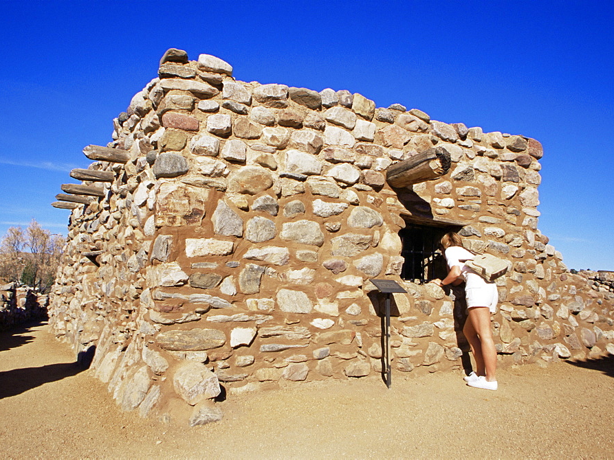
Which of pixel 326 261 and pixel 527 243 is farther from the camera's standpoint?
pixel 527 243

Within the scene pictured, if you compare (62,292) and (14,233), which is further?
(14,233)

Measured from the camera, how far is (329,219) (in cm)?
395

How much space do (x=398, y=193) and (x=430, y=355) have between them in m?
1.74

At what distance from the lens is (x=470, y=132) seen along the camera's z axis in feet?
16.4

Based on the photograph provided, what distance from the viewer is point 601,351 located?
5409mm

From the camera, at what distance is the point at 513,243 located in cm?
500

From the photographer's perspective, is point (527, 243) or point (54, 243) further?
point (54, 243)

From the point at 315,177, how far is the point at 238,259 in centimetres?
111

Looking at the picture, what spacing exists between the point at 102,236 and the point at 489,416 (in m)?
5.16

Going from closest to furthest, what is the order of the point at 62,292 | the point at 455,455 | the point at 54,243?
the point at 455,455 < the point at 62,292 < the point at 54,243

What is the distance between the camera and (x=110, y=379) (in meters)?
4.08

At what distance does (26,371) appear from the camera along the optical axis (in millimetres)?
4882

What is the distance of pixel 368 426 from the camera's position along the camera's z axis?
2895 mm

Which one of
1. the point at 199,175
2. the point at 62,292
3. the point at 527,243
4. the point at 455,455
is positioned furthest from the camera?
the point at 62,292

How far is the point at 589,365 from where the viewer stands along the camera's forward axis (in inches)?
196

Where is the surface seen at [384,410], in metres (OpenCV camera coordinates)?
(0.60, 1.41, 3.16)

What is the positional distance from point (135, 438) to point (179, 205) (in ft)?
5.73

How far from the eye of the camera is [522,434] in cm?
280

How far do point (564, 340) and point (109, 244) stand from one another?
5.94m

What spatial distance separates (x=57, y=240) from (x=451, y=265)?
2412 centimetres

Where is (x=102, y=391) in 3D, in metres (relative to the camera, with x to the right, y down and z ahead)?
(-1.95, 1.53, 3.84)

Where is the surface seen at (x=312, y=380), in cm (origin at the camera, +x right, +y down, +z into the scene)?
(5, 136, 365)
